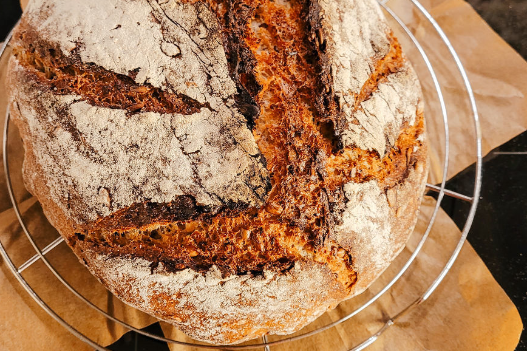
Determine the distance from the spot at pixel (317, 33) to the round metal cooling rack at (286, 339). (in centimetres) 18.8 centimeters
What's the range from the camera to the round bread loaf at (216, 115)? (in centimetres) 36.0 centimeters
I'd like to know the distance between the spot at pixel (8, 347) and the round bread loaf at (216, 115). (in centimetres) 20.7 centimeters
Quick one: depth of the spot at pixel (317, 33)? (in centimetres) 37.6 centimeters
